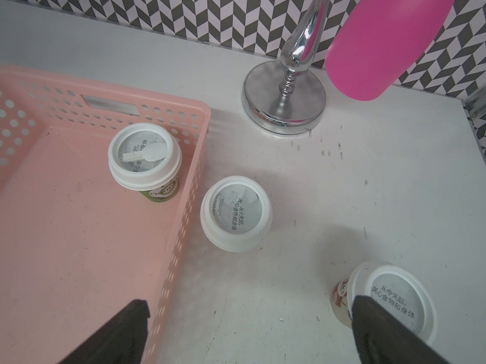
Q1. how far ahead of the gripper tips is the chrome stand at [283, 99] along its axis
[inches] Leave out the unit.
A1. 12.5

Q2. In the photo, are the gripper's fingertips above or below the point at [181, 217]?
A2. below

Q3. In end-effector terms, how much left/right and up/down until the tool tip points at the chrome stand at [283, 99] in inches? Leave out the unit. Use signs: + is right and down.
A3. 3.0, -1.9

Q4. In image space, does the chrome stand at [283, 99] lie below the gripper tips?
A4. no

